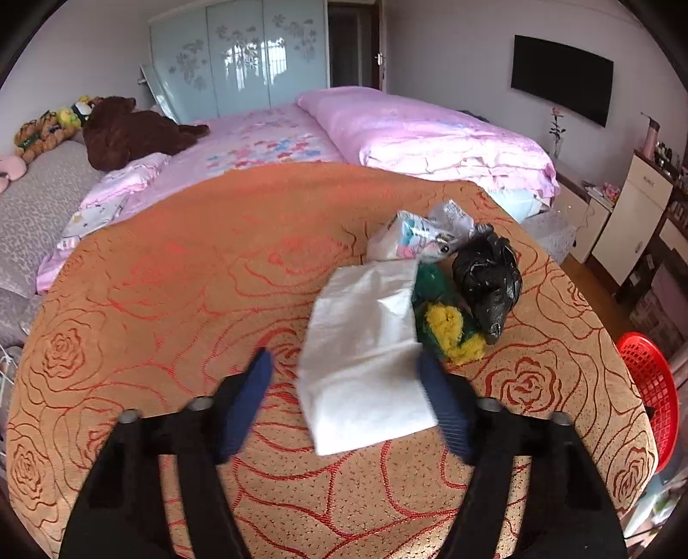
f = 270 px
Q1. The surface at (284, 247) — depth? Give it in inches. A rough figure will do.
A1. Depth: 9in.

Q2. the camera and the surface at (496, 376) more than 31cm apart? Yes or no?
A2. No

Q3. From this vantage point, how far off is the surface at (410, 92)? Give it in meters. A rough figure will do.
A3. Somewhere near 2.76m.

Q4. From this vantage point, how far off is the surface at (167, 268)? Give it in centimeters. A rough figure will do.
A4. About 20cm.

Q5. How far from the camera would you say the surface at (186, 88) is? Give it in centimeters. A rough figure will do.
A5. Looks like 214cm.

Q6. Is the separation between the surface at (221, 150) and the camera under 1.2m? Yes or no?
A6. Yes

